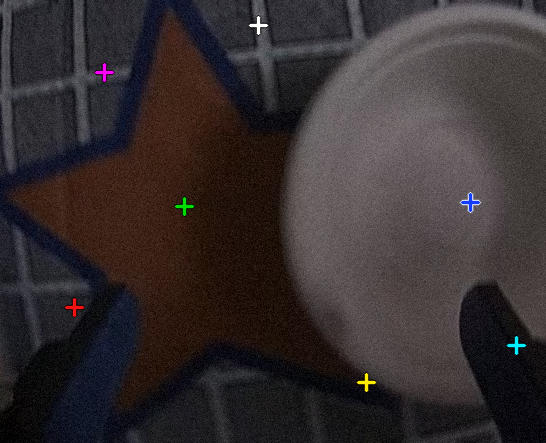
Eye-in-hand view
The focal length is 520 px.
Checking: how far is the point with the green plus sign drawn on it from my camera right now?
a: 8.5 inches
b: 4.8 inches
a

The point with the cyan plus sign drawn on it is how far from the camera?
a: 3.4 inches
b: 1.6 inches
a

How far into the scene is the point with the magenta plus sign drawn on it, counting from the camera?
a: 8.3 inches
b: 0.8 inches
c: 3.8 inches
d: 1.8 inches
a

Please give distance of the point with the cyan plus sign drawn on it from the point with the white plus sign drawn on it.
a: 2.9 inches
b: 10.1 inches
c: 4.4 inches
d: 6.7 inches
d

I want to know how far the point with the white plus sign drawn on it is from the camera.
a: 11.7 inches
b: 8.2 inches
b

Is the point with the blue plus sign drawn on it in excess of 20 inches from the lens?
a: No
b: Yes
a

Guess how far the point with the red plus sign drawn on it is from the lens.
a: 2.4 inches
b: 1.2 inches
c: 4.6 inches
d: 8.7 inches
d

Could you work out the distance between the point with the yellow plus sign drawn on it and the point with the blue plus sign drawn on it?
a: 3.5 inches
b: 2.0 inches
a

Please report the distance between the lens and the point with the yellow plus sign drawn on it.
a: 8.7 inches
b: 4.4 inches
a

